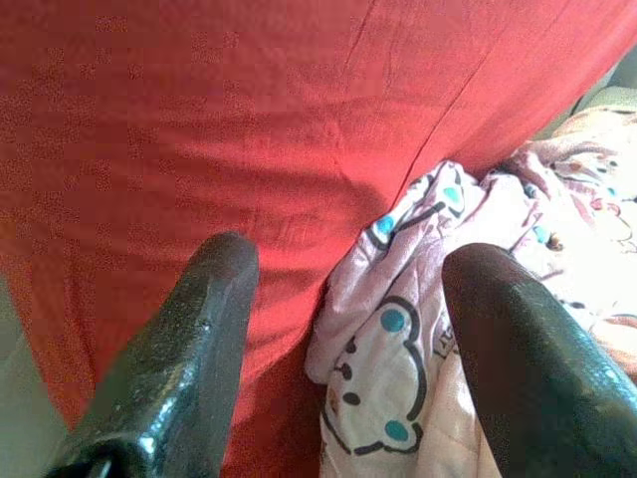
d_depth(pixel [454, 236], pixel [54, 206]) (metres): 0.304
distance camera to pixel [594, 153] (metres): 0.828
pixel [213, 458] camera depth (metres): 0.071
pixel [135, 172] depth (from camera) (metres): 0.151
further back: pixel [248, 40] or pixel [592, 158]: pixel [592, 158]
